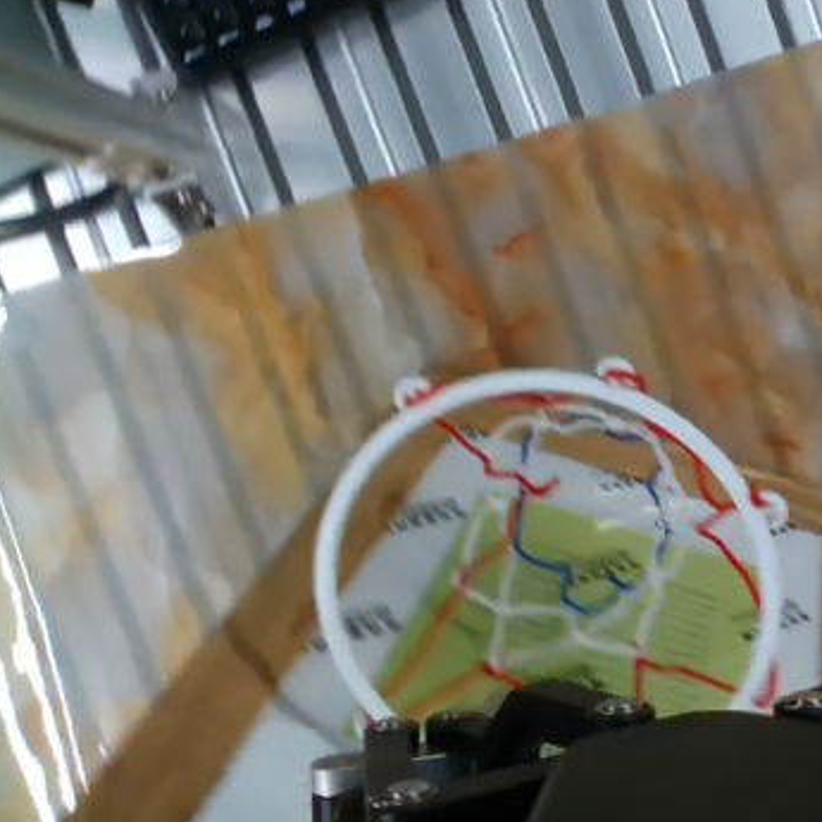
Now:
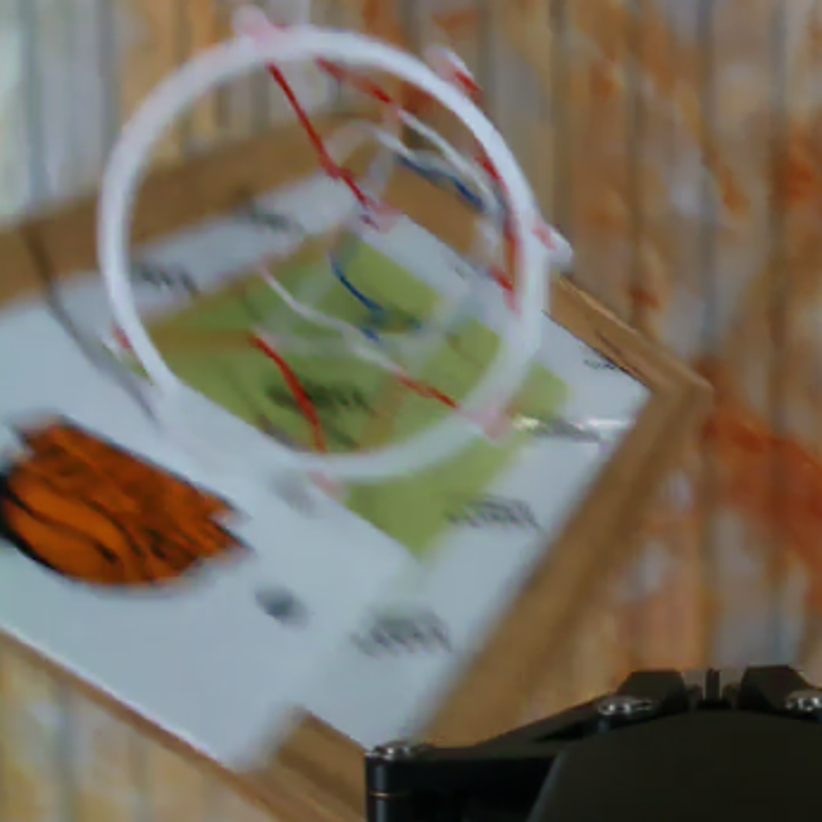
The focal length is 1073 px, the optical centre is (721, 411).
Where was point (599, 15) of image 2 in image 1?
[648, 191]
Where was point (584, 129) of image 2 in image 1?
[670, 304]
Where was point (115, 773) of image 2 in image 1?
out of view
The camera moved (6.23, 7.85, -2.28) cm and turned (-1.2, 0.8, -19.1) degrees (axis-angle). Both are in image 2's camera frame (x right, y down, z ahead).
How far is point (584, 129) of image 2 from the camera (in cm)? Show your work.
Match in image 1: (670, 304)
Lens distortion: small
Corrected for the turn = (670, 304) rotated by (1.2, -0.8, 19.1) degrees = (697, 268)
Parallax in y = 268 - 129 = 139 px
Pixels from centre = 268 - 411 = -143 px
Depth = (focal length * move down - pixels from centre * move ahead) / parallax = (1073 * 7.85 - (-143) * (-2.28)) / 139 = (8423.05 - 326.04) / 139 = 8097.01 / 139 = 58.3 cm
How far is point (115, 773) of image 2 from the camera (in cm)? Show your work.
Match in image 1: out of view, so can't triangulate
Depth by eye: about 61.8 cm
